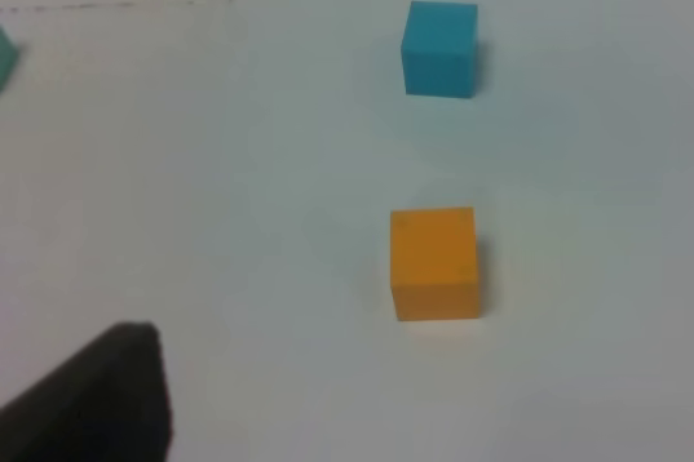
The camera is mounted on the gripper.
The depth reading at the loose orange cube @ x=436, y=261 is 36.3 cm.
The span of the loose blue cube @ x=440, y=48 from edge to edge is 4.3 cm.
